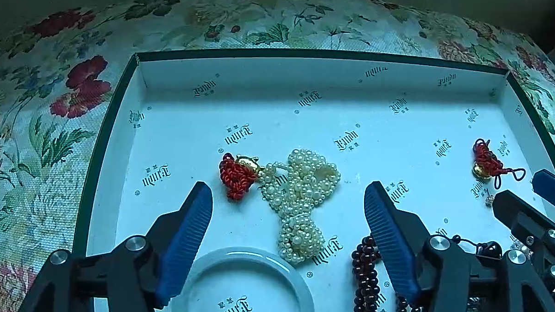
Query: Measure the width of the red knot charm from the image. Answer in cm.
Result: 2
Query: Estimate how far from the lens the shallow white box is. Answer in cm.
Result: 20
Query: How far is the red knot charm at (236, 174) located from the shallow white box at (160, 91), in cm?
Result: 9
